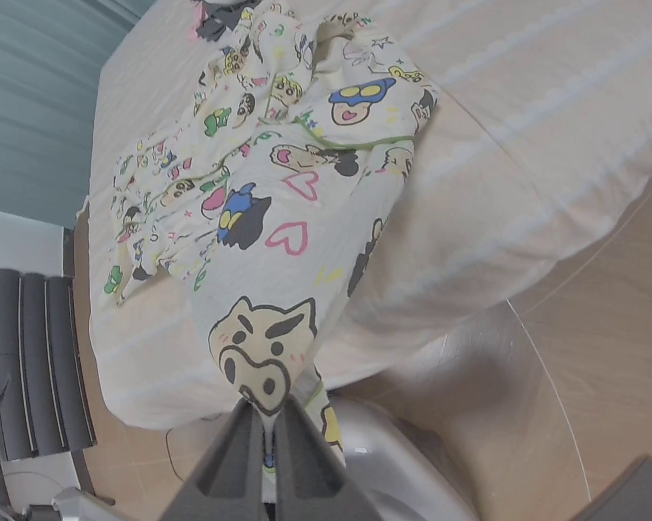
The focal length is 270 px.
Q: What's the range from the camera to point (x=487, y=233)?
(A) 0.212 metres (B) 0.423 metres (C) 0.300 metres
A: (A) 0.212 metres
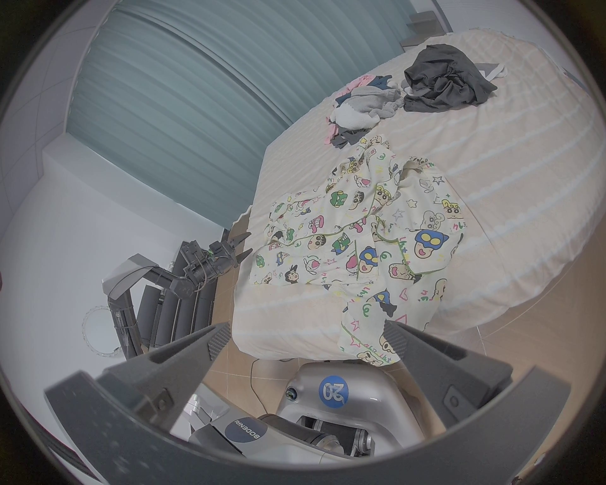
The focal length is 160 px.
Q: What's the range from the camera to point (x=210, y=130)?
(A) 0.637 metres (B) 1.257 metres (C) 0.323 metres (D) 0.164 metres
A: (B) 1.257 metres
